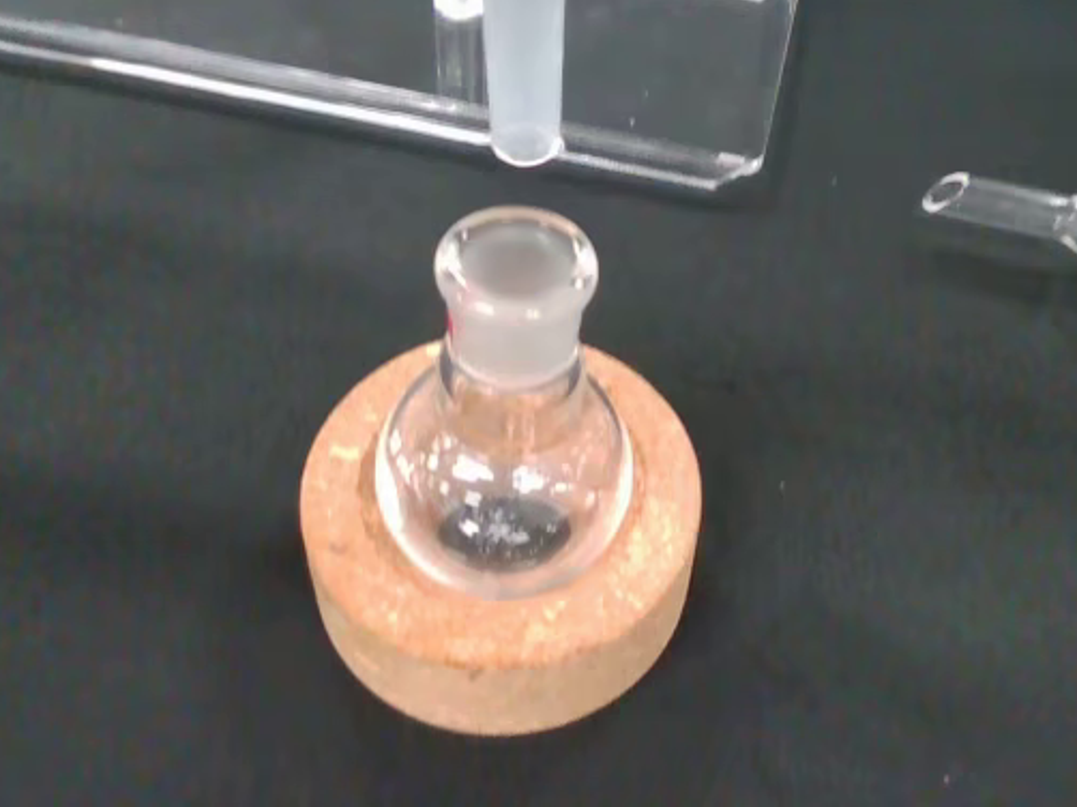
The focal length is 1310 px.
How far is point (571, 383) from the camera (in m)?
0.23
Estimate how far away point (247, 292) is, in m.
0.32
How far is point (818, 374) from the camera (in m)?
0.32
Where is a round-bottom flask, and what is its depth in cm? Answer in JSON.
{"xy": [505, 447], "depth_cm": 23.4}
